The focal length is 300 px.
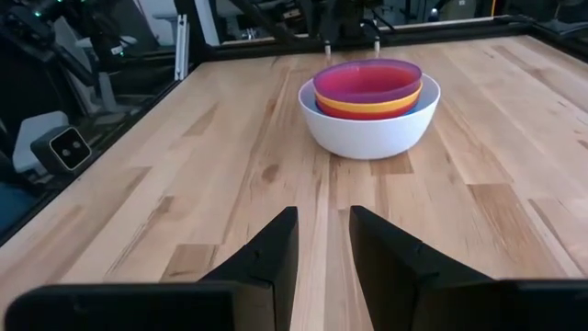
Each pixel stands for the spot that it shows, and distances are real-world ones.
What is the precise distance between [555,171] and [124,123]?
58.5 cm

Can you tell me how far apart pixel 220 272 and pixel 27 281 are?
0.996 feet

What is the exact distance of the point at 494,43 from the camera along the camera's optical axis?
623 mm

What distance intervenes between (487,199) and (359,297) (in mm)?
157

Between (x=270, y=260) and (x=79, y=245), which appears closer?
(x=270, y=260)

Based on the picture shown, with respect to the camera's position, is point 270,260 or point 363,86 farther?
point 363,86

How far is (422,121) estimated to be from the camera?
0.301m

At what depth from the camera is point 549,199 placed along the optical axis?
26.4cm

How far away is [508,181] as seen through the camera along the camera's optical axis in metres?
0.287

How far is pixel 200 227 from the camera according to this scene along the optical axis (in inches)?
11.27

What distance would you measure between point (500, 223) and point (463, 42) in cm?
54.6

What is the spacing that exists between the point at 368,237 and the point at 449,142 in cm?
31.4

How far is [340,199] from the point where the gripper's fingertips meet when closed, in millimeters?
190

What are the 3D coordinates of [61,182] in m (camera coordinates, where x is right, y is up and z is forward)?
(-0.292, -0.020, 0.366)

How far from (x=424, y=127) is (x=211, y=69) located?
1.772ft

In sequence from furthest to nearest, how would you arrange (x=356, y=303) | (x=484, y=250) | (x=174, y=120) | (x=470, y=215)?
(x=174, y=120) > (x=470, y=215) > (x=484, y=250) > (x=356, y=303)

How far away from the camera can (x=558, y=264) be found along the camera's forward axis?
0.703ft

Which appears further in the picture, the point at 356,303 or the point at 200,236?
the point at 200,236

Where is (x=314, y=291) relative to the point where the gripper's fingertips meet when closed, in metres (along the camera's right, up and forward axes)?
(0.003, -0.074, 0.111)

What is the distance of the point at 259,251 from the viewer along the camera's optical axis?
2.76 inches

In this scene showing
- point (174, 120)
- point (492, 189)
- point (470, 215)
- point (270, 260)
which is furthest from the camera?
point (174, 120)

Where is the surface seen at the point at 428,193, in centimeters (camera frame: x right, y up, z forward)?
(12.8, -2.6, 28.7)

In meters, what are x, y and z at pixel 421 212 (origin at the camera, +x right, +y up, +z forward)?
(0.114, -0.042, 0.269)

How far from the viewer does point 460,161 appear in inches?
12.58

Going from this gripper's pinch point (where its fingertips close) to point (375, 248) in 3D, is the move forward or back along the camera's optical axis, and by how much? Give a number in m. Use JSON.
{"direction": "back", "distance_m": 0.030}

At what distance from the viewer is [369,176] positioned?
1.041 ft

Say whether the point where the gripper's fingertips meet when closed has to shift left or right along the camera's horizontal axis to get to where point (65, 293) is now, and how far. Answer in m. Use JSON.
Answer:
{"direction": "left", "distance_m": 0.037}
